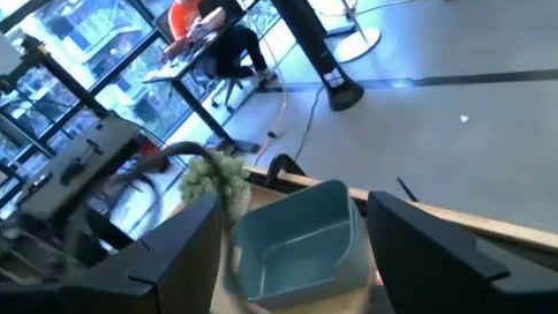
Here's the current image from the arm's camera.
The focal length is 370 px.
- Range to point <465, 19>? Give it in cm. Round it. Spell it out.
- two hundred thirty-eight centimetres
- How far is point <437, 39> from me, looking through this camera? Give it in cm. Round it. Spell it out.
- two hundred thirty-nine centimetres
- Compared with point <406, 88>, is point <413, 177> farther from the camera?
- no
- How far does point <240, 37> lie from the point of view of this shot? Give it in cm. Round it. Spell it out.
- three hundred eleven centimetres
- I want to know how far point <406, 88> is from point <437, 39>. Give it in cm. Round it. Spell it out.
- forty-six centimetres
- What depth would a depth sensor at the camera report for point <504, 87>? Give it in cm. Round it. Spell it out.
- one hundred seventy-nine centimetres
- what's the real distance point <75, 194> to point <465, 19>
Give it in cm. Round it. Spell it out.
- two hundred forty-two centimetres
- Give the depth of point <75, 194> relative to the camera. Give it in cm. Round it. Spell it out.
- one hundred six centimetres
